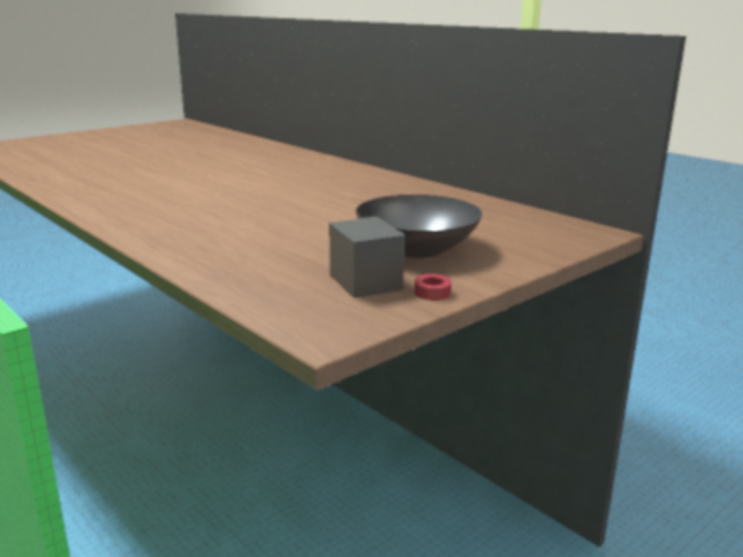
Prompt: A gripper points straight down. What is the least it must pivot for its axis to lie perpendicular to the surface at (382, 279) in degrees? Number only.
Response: 90

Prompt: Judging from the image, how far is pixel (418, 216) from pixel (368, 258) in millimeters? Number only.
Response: 294

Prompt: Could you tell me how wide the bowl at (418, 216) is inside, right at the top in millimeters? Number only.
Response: 203

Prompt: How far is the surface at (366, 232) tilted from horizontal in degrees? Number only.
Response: 1

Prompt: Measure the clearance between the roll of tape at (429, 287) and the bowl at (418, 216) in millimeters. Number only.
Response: 71

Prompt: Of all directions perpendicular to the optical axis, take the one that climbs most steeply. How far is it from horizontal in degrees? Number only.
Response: 68

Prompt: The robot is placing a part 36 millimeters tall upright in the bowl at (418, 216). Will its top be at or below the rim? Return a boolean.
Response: True

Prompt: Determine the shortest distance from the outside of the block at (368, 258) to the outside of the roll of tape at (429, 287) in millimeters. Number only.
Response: 16

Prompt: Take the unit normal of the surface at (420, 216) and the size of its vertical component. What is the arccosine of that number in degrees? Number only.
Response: 46

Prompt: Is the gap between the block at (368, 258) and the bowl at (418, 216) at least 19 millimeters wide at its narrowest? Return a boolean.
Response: False

